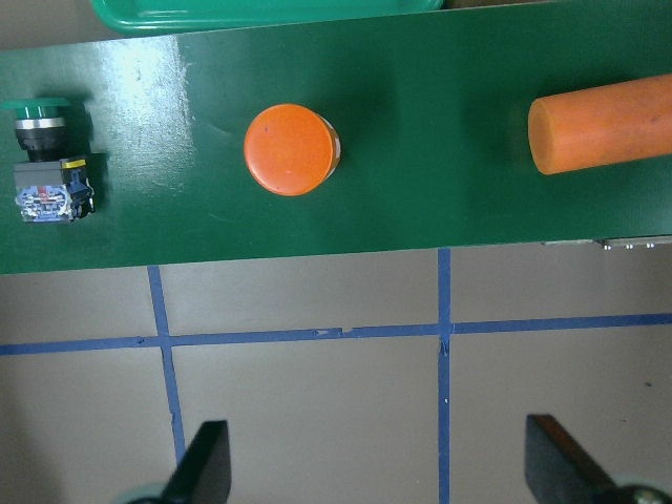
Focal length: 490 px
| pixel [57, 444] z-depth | 46.4cm |
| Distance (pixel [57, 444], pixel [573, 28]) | 54.8cm |
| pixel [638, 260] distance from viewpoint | 39.8cm |
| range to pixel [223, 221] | 33.1cm |
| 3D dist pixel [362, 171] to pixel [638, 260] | 25.0cm |
